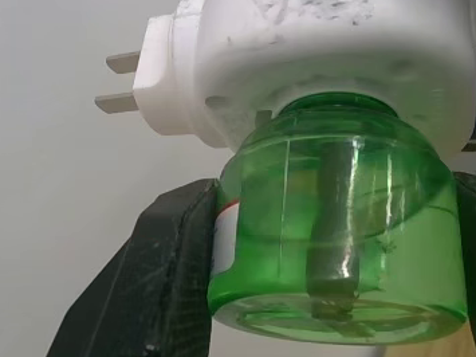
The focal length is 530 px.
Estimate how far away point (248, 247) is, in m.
0.07
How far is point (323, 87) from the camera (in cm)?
8.7
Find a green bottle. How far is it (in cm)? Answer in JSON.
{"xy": [335, 250], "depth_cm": 7.1}
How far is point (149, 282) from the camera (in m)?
0.07
